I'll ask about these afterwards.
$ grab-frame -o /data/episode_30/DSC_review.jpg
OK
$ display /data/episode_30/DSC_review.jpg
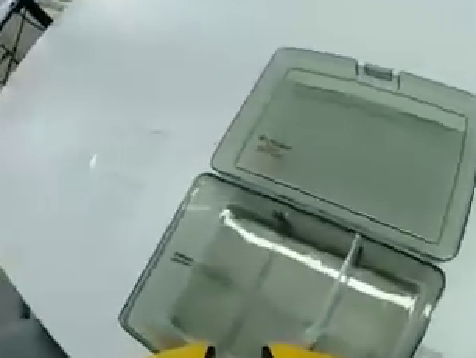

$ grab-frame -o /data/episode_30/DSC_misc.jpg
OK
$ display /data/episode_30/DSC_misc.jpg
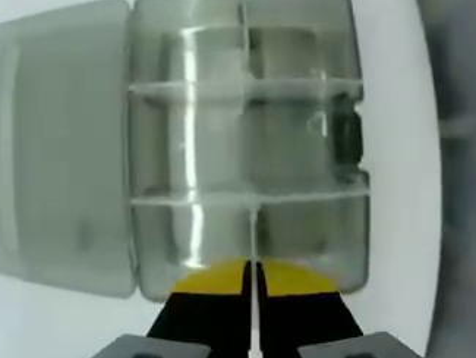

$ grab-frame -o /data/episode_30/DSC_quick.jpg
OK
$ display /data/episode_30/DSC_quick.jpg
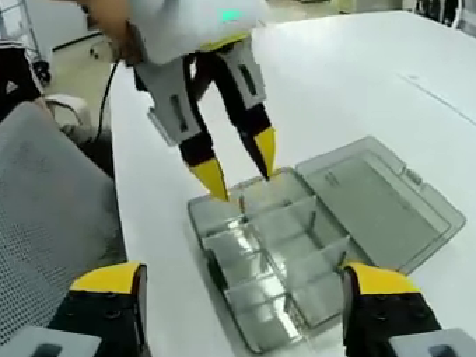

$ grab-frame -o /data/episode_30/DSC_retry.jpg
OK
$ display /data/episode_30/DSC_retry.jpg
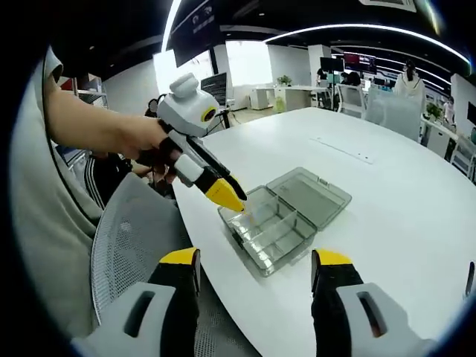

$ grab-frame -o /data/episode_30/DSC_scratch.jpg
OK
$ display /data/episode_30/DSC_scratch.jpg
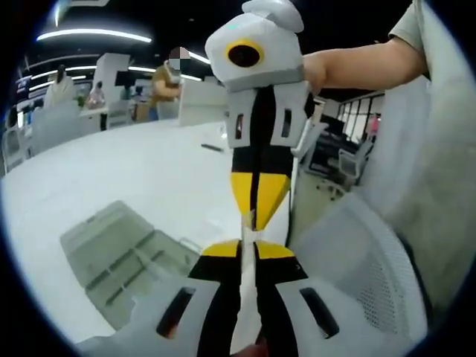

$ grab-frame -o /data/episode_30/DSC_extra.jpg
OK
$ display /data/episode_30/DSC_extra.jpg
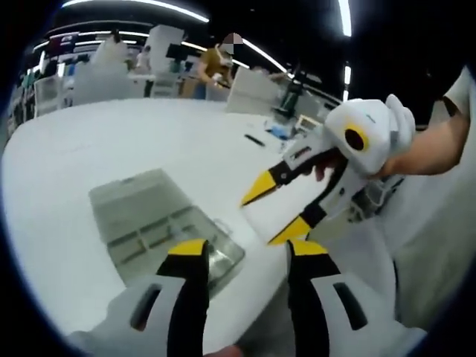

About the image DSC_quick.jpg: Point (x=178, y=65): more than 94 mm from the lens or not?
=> yes
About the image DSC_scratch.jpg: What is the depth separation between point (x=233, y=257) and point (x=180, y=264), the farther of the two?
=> 118 mm
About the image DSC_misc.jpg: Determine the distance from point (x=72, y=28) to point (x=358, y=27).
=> 190 mm
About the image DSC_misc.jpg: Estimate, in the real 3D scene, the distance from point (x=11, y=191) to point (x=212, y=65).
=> 166 mm
